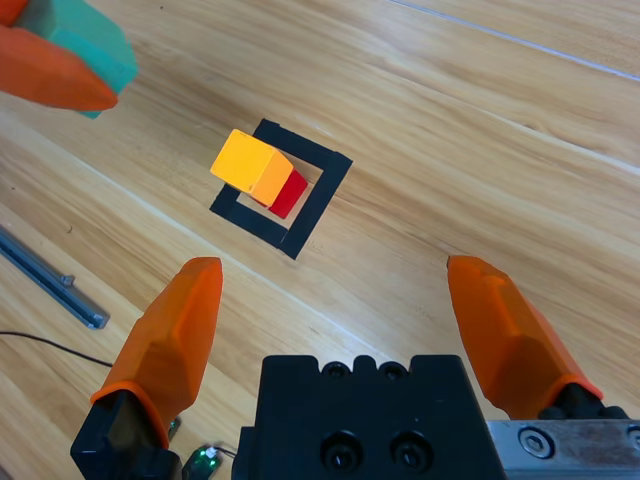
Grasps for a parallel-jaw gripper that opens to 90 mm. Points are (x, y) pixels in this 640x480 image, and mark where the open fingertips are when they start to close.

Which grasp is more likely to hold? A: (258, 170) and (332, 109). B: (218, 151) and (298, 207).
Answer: B

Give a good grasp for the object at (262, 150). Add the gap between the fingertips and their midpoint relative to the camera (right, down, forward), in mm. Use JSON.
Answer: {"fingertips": [[246, 212], [271, 139]], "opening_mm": 63, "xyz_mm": [-49, -58, 314]}

